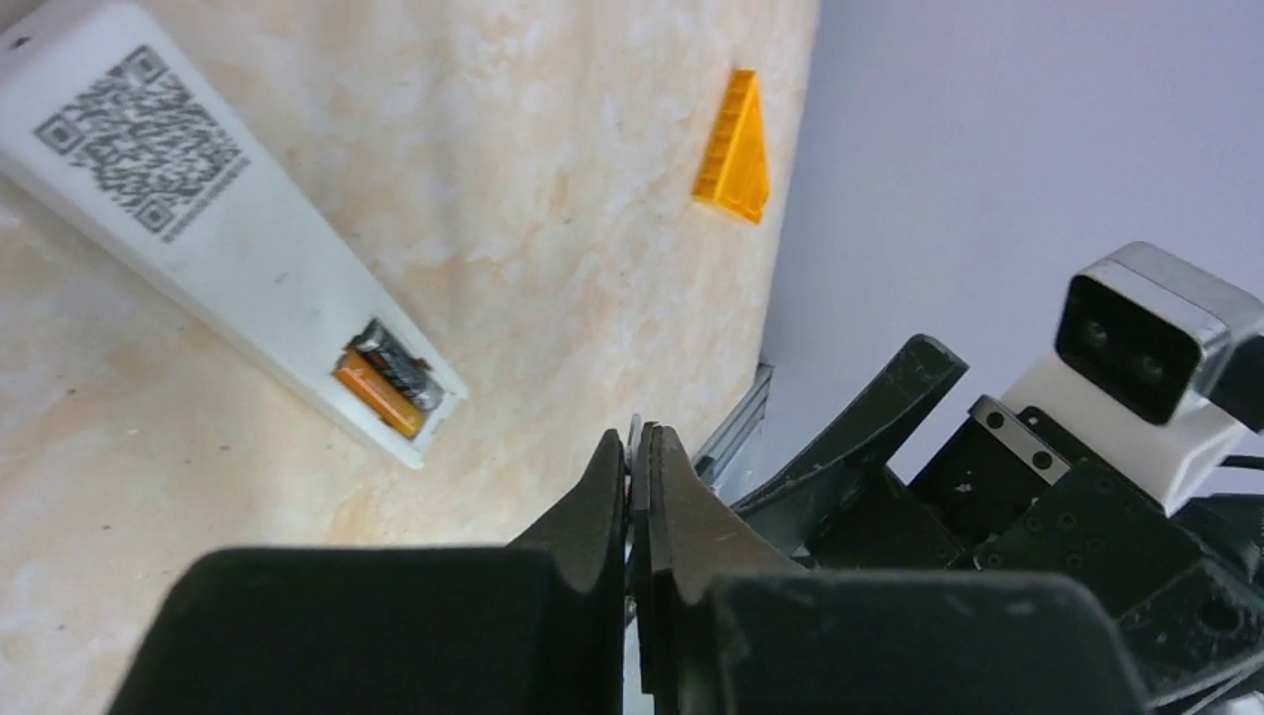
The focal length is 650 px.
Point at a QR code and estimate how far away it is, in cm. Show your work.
Location: (133, 133)
Edges: (98, 190), (191, 97)
Size in the image = √((191 - 98)² + (190 - 97)²) = 132 px
Real size ≈ 2.5 cm
Distance = focal length · real size / size in the image = 650 · 2.5 / 132 = 12.3 cm
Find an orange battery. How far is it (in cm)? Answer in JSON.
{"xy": [356, 376], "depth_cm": 18.7}
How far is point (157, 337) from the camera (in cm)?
15.3
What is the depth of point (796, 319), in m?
0.78
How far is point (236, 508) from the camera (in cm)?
18.5
